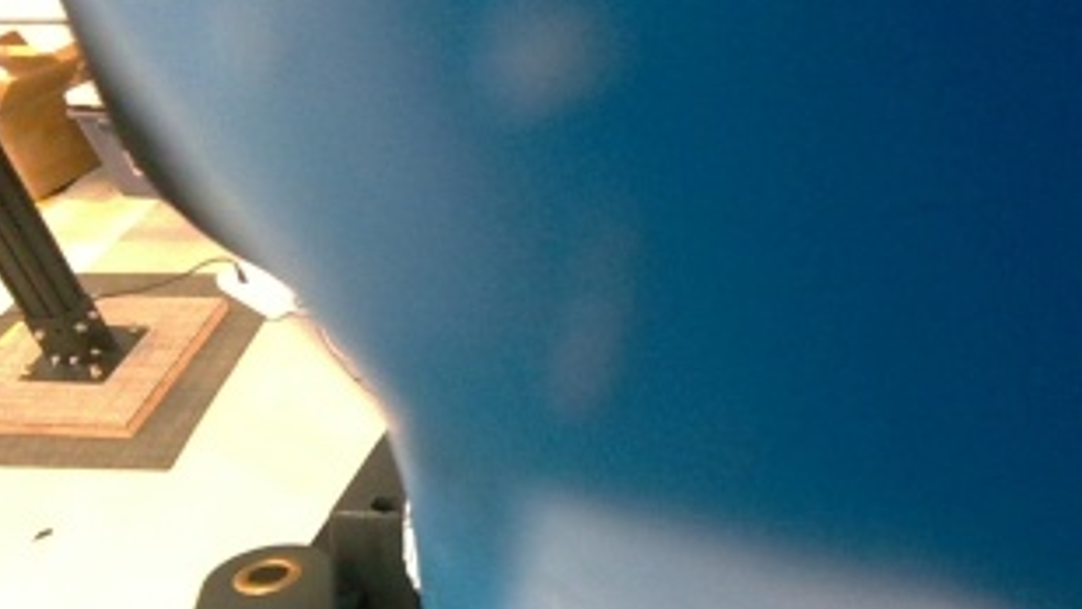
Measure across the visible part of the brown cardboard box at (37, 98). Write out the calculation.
Physical span ≈ 41.0 cm
Edge pixels: (29, 46), (53, 191)
Span in pixels = √((53 - 29)² + (191 - 46)²) = 147 px
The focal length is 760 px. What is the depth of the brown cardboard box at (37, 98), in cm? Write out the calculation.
Depth = focal length × physical span / span in pixels = 760 × 41.0 / 147 = 212.0 cm
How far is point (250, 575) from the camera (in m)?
0.079
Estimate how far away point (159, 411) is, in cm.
141.9
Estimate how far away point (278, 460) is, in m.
1.313
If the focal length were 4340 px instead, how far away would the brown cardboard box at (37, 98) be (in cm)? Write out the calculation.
Depth = focal length × physical span / span in pixels = 4340 × 41.0 / 147 = 1210.5 cm
